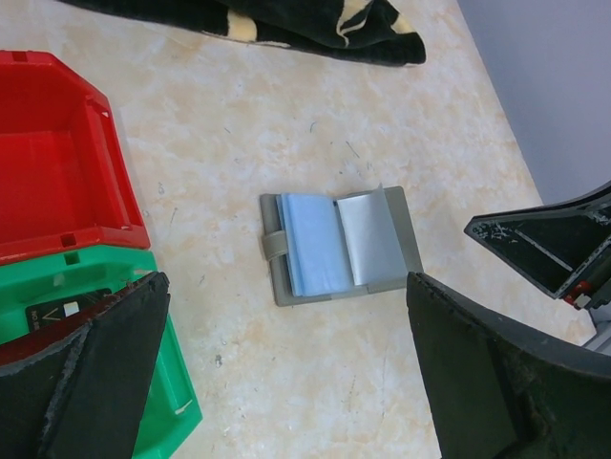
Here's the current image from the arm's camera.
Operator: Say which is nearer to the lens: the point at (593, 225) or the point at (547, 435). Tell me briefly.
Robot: The point at (547, 435).
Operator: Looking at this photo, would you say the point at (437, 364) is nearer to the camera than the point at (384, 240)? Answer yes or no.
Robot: yes
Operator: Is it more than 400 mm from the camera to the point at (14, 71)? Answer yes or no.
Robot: no
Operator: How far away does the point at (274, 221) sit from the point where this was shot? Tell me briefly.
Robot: 379 mm, roughly.
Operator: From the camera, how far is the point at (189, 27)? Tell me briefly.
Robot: Somewhere near 390 mm.
